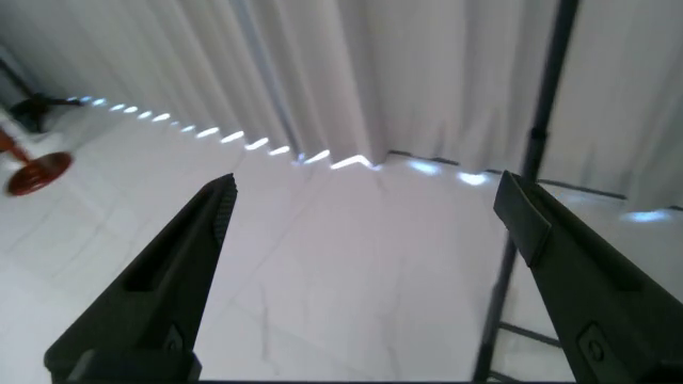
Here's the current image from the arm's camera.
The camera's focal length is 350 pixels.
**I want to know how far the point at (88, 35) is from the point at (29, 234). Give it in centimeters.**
113.2 cm

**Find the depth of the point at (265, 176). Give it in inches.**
66.5 in

